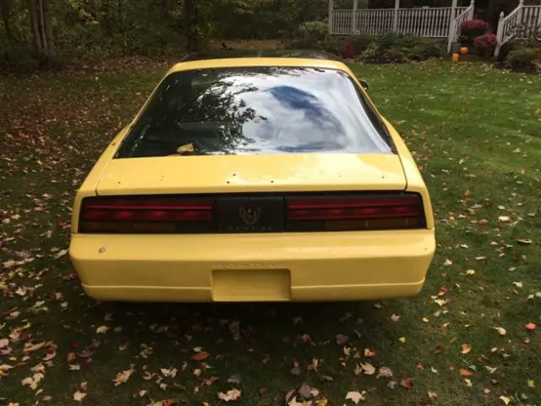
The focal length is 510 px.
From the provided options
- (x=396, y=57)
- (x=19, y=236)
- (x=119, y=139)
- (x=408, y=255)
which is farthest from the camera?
(x=396, y=57)

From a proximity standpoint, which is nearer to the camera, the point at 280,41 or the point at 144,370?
the point at 144,370

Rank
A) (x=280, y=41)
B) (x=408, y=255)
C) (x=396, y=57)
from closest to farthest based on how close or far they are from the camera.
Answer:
1. (x=408, y=255)
2. (x=396, y=57)
3. (x=280, y=41)

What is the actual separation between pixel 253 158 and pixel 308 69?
3.96 feet

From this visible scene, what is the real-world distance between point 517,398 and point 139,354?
210cm

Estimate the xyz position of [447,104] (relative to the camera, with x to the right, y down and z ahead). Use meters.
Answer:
(3.60, -2.00, 10.46)

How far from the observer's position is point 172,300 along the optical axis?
2768mm

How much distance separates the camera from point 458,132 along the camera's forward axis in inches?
329

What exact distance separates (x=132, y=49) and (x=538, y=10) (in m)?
14.6

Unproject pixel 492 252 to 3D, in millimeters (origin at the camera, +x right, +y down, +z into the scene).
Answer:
(1855, 413, 4301)

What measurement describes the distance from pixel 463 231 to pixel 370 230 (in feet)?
7.77

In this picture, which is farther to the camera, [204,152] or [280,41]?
[280,41]

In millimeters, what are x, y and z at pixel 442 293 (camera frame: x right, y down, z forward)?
(1237, 647, 3699)

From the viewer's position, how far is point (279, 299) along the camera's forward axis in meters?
2.73

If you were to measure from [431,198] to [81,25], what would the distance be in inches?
746

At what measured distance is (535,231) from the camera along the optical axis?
467 cm

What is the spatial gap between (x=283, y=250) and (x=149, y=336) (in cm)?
118

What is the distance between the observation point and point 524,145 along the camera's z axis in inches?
295

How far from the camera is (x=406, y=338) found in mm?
3184

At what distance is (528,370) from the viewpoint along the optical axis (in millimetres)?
2885

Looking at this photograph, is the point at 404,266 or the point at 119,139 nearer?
the point at 404,266

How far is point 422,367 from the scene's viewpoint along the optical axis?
292cm

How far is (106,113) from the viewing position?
32.8ft
